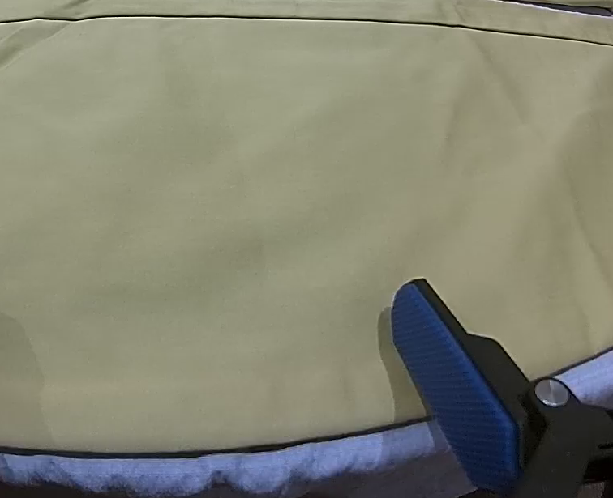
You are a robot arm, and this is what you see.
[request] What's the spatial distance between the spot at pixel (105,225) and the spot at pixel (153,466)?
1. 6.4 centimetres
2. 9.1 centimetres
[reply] 1. 6.4 centimetres
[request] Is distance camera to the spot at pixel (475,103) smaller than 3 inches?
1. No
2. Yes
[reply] 1. No
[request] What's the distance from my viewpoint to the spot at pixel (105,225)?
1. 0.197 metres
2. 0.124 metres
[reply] 2. 0.124 metres
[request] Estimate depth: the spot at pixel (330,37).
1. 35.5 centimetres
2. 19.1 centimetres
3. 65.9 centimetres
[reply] 2. 19.1 centimetres
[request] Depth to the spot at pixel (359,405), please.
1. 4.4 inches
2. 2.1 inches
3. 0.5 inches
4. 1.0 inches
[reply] 1. 4.4 inches
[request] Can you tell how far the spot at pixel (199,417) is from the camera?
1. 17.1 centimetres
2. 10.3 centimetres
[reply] 2. 10.3 centimetres
